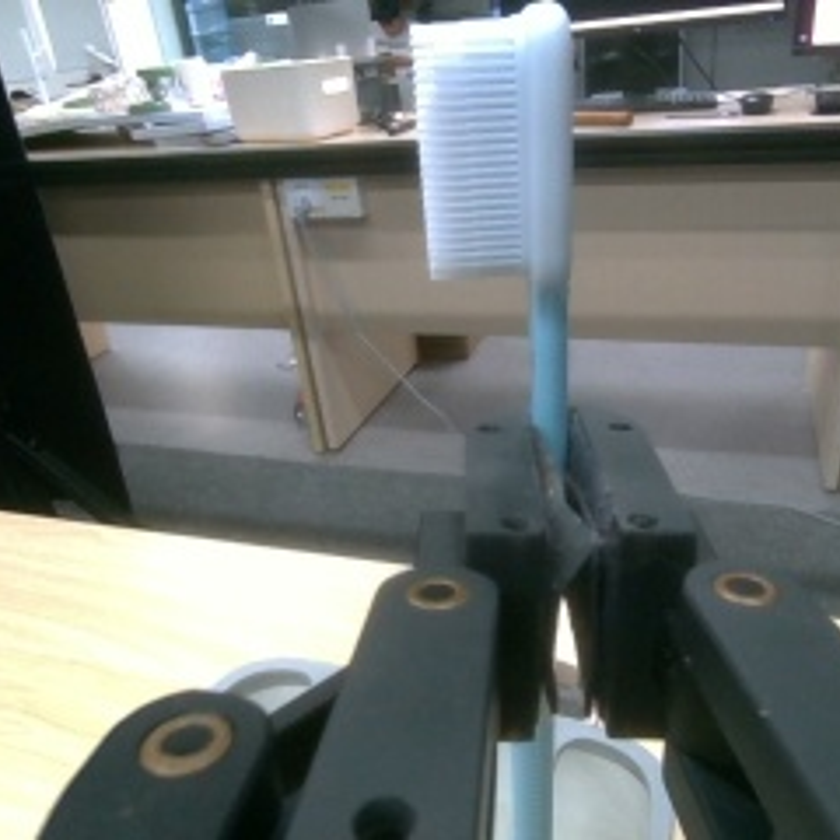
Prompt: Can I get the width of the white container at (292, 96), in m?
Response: 0.134 m

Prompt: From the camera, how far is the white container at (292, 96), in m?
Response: 1.483 m

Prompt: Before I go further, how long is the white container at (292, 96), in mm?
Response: 256 mm

